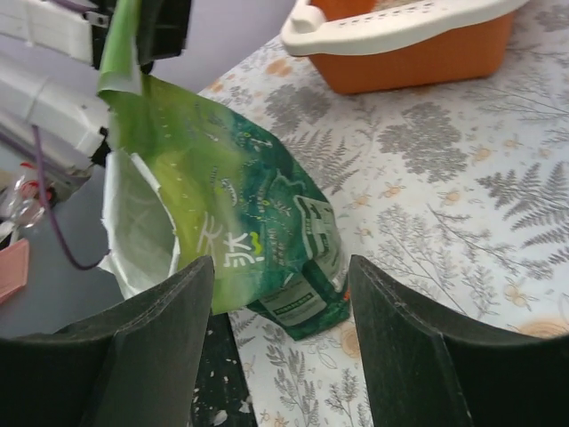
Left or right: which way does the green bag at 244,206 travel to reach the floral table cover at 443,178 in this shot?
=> right
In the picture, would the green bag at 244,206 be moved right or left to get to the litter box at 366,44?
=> right
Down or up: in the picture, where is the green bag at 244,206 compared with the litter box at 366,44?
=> down
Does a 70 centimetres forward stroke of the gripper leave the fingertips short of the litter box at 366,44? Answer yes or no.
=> no
